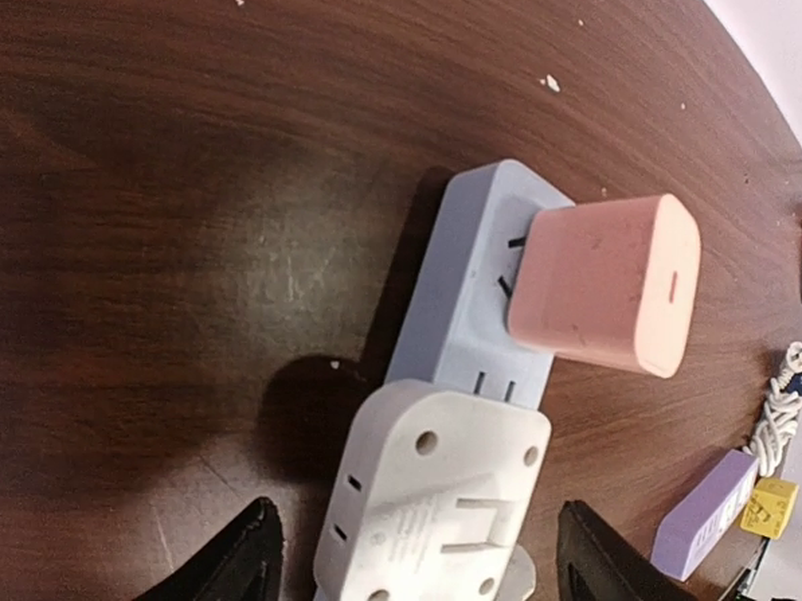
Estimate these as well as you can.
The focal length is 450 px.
### Sliding the camera sideways to get the pink rounded block plug @ 603,281 out of the shot quickest, which way should it move, left or right?
Left.

### If the pink rounded block plug @ 603,281 were pushed straight away from the white multi-pin adapter @ 435,507, which way would it move from the camera's view, left or right?
Right.

